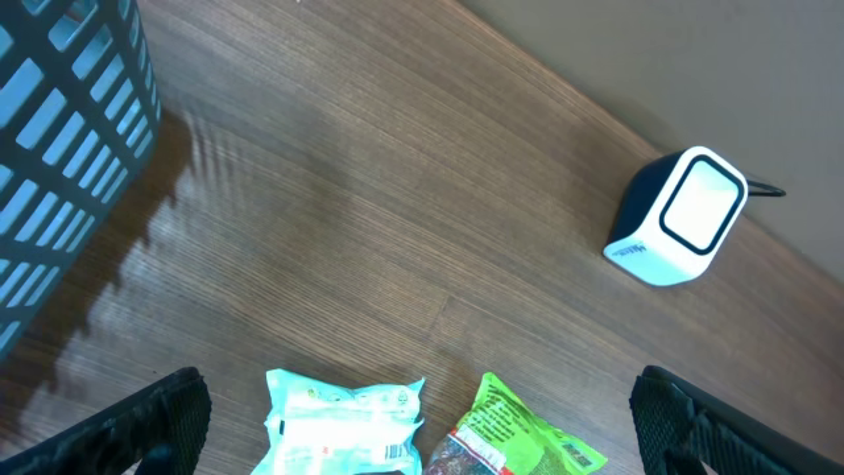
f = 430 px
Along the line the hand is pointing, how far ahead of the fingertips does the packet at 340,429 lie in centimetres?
14.8
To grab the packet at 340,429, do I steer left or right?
left
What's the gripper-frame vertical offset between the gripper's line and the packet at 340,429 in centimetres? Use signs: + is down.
19.0
